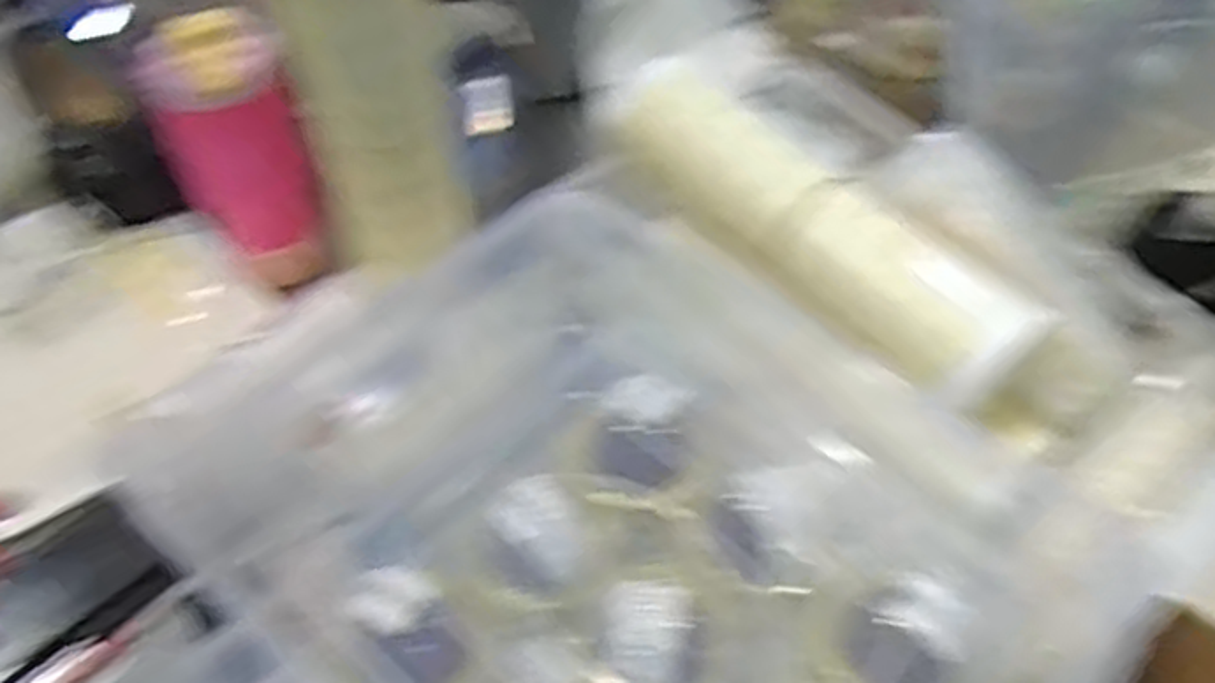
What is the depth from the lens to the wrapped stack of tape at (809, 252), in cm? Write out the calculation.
Edge pixels: (613, 94), (1038, 383)
Actual span across the view ≈ 35.9 cm
Span in the image = √((1038 - 613)² + (383 - 94)²) = 514 px
Focal length ≈ 1070 px
Distance = focal length × actual span / span in the image = 1070 × 35.9 / 514 = 74.7 cm
